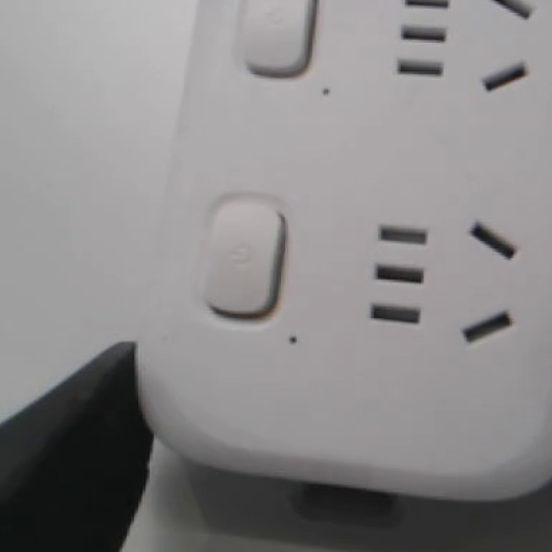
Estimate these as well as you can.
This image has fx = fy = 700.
relative position of the power strip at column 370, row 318 wrt fingertips in gripper coords
A rough figure will do. 1 millimetre to the right, 22 millimetres up, 5 millimetres back.
